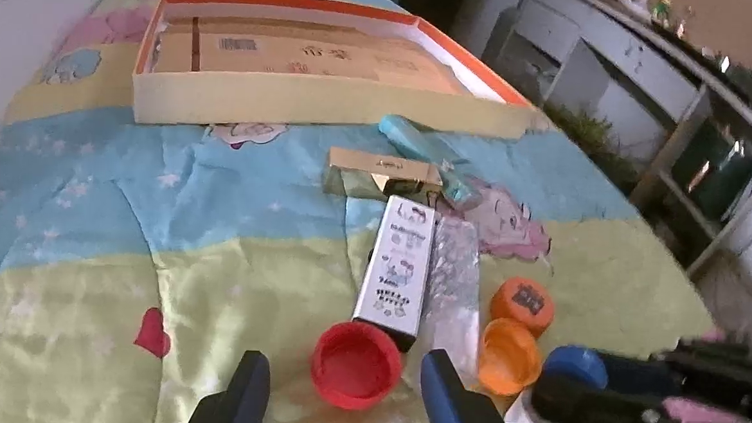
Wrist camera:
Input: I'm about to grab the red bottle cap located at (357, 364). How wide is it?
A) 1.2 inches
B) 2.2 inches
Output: A
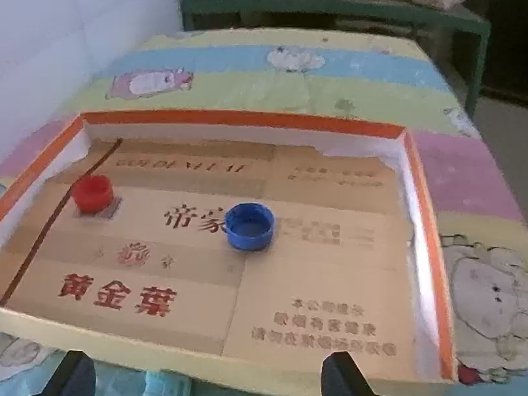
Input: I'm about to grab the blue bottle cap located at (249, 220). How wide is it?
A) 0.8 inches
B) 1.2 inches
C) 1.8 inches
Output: B
